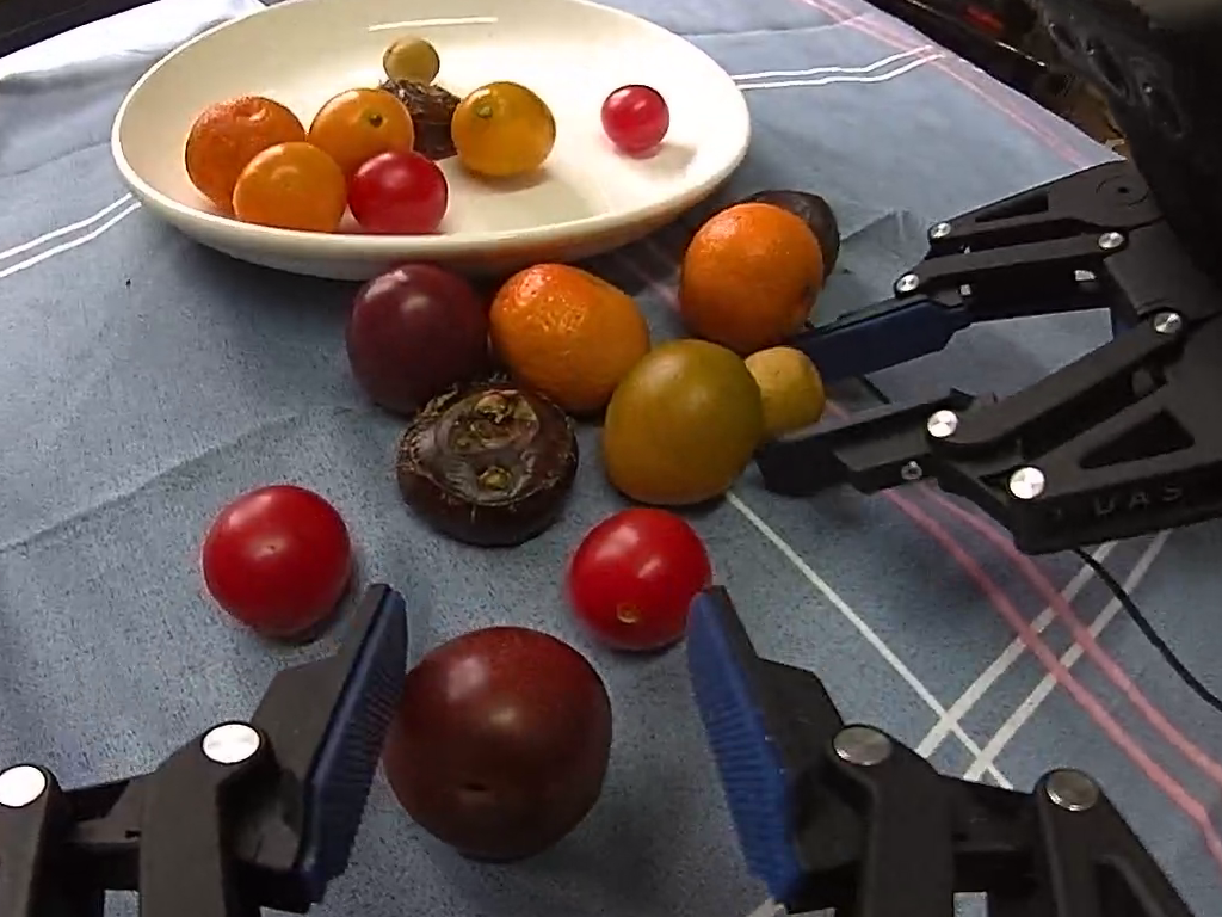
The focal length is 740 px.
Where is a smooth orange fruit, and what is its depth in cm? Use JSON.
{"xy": [565, 332], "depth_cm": 17.9}
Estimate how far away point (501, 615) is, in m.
0.16
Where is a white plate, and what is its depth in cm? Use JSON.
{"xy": [352, 35], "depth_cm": 33.2}
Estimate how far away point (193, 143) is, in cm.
21.6
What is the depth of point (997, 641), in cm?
15.4
